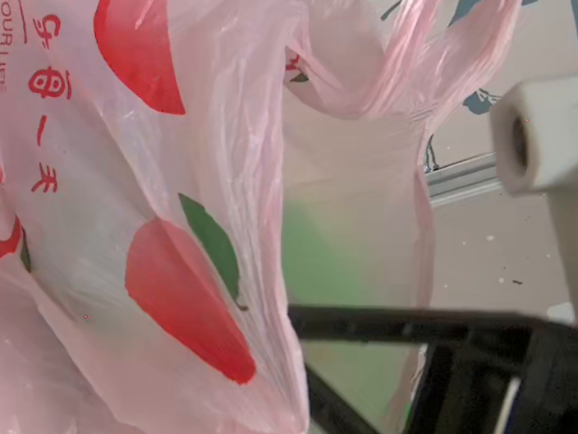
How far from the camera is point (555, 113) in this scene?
0.653ft

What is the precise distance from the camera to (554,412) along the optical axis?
17.9 centimetres

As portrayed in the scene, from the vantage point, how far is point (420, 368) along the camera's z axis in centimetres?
21.0

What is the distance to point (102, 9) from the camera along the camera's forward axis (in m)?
0.17

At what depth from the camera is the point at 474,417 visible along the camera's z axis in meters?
0.18

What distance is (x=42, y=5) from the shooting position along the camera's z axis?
17.3cm

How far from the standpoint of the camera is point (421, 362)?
20.9 cm

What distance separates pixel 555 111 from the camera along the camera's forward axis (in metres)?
0.20

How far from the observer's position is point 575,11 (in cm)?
81.3
